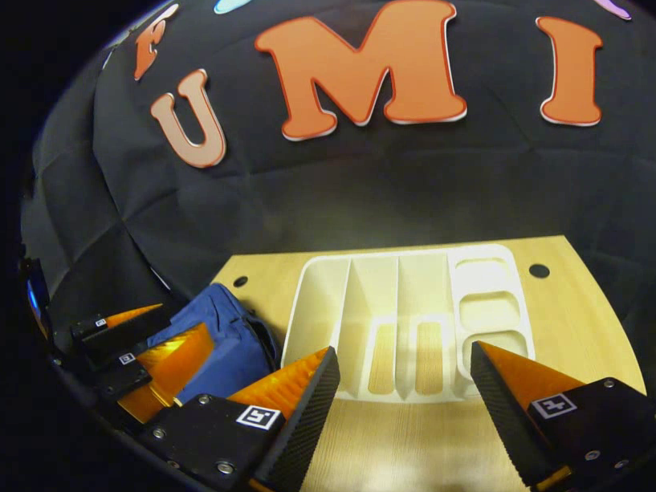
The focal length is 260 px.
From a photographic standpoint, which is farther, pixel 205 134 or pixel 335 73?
pixel 205 134

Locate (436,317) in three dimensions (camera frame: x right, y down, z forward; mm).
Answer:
(211, 166, 468)

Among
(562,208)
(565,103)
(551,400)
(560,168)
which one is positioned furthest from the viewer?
(562,208)

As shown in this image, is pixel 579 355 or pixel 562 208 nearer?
pixel 579 355

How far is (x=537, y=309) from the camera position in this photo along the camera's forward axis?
386 millimetres

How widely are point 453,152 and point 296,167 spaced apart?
34.3 cm

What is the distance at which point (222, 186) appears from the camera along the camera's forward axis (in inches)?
26.25

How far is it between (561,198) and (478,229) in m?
0.24

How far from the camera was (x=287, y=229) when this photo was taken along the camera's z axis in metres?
0.74

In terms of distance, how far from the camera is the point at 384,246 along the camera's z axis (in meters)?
0.70

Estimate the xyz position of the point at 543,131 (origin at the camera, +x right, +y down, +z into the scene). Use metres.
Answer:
(0.399, -0.263, 0.324)

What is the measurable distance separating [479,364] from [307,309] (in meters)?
0.37

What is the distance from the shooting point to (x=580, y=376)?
22.5cm

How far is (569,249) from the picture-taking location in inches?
17.99

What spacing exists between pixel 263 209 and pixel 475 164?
549 millimetres

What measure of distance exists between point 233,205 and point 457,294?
0.63 meters

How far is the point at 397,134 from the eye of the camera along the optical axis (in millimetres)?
441

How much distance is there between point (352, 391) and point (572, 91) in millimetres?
776

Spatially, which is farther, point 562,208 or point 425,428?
point 562,208

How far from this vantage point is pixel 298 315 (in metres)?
0.42

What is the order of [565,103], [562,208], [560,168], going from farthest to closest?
1. [562,208]
2. [560,168]
3. [565,103]

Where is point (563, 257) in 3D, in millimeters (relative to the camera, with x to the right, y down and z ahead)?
(580, 36, 450)

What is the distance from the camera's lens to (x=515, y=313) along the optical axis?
26.3 centimetres
